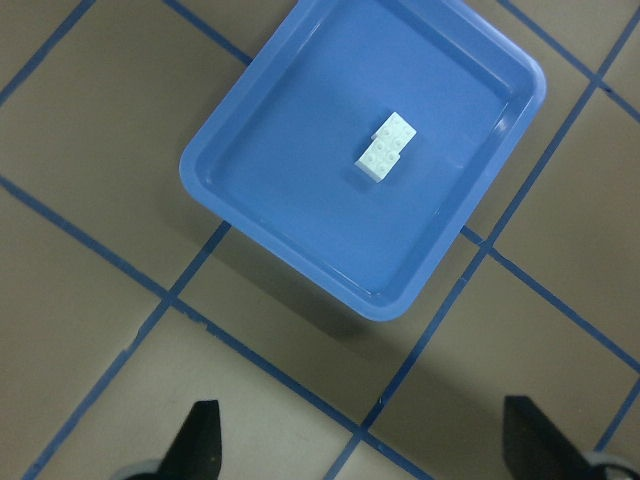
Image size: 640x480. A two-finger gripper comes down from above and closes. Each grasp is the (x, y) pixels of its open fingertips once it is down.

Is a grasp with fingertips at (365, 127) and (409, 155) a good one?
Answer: Yes

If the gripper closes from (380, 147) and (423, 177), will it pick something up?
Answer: No

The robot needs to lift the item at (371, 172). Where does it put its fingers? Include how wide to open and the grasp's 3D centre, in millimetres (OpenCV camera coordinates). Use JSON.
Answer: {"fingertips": [[361, 133], [404, 163]], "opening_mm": 56, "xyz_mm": [63, -98, 487]}

